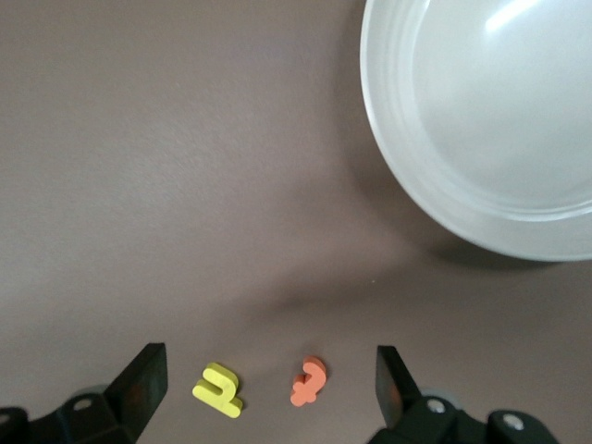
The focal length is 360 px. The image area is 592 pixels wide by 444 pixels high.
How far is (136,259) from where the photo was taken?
0.221 m

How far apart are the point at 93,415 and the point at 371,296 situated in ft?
0.500

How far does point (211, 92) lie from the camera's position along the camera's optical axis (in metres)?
0.202

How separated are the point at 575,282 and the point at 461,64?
140mm

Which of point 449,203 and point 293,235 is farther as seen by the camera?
point 293,235

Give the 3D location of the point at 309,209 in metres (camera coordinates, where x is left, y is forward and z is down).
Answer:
(-0.006, 0.208, -0.008)

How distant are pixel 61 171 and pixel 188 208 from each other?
0.082 meters

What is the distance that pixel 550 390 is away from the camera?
21.5 cm

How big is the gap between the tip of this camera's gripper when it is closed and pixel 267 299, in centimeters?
5.8

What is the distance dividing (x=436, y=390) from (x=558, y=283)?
0.096 metres

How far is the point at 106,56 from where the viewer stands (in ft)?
0.665

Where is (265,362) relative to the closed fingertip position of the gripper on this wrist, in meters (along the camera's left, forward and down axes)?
(0.010, 0.062, 0.028)

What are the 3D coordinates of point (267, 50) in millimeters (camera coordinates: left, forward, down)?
(17, 195, -95)

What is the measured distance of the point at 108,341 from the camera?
23.2cm

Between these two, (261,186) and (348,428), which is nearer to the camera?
(261,186)

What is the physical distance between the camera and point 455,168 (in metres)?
0.194

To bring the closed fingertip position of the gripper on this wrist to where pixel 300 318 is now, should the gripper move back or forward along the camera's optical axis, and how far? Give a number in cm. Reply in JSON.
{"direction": "forward", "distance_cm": 5.6}

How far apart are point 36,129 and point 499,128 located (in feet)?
0.871

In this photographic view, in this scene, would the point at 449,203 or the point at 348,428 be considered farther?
the point at 348,428

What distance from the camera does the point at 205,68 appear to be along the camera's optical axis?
0.655ft

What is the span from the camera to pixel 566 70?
7.17 inches

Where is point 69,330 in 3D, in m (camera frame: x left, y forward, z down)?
(0.150, 0.233, 0.071)

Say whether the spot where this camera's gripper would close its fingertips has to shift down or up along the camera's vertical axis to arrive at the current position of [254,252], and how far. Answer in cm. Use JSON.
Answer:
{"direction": "up", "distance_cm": 4.2}

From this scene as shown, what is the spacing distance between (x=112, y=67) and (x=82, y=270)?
0.125 metres

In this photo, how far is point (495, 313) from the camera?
0.210m
